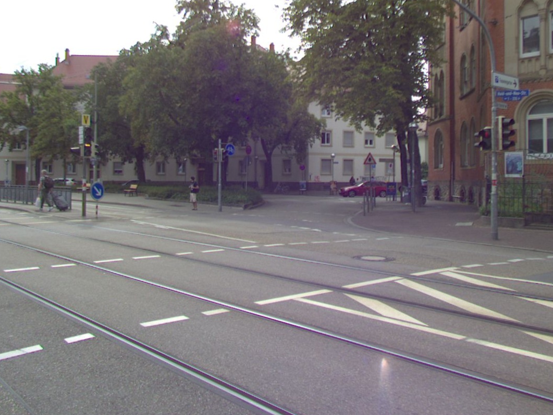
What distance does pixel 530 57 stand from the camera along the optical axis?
20459 mm

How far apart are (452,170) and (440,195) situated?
2368 millimetres

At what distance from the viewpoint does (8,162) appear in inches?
2617

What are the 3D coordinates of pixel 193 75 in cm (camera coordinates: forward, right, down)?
(2912, -477, -729)

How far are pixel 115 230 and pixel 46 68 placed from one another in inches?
2246

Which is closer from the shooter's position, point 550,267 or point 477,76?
point 550,267

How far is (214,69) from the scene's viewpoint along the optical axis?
29.0 m

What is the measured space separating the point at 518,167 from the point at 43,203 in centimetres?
1908

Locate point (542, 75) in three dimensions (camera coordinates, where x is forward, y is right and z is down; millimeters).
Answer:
(20001, 10278, -4970)

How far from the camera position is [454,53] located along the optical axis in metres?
31.4

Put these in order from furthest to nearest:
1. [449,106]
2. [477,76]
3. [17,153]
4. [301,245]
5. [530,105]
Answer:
[17,153], [449,106], [477,76], [530,105], [301,245]

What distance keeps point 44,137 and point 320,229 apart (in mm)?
42822

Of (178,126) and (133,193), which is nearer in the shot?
(178,126)

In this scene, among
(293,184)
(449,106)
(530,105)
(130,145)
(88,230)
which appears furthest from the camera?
(293,184)

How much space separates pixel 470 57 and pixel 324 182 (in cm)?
2856

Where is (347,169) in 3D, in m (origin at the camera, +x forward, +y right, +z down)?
(56.90, 7.70, -4.10)

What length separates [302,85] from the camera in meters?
25.1

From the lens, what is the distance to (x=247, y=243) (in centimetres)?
1181

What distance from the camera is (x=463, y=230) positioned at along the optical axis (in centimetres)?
1553

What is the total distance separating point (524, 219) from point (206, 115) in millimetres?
18798

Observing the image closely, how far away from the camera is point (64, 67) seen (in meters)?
70.7

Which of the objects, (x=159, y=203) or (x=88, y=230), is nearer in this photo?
(x=88, y=230)

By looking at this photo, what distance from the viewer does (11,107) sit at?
58139 mm
